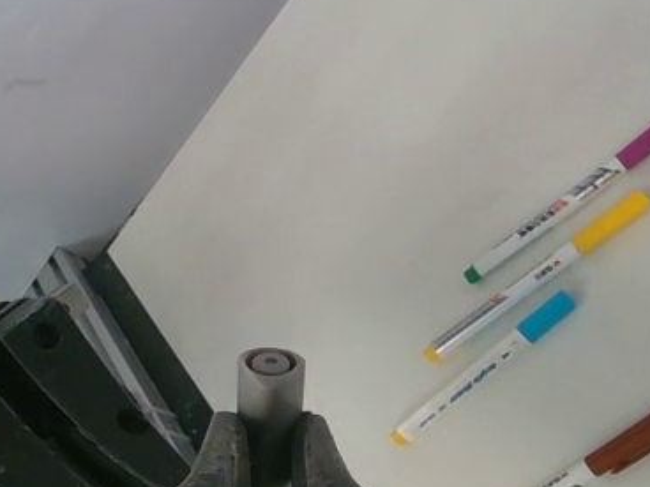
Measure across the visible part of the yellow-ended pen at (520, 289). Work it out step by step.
Actual span ≈ 14.1 cm
Endpoints: (427, 358), (647, 196)
Span in pixels = sqrt((647 - 427)^2 + (358 - 196)^2) = 273 px
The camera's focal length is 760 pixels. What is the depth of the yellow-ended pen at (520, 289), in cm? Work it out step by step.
Depth = focal length * actual span / span in pixels = 760 * 14.1 / 273 = 39.3 cm
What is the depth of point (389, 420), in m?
0.45
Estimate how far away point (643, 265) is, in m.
0.38
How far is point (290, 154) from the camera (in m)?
0.57
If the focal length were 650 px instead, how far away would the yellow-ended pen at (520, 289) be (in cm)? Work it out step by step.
Depth = focal length * actual span / span in pixels = 650 * 14.1 / 273 = 33.6 cm
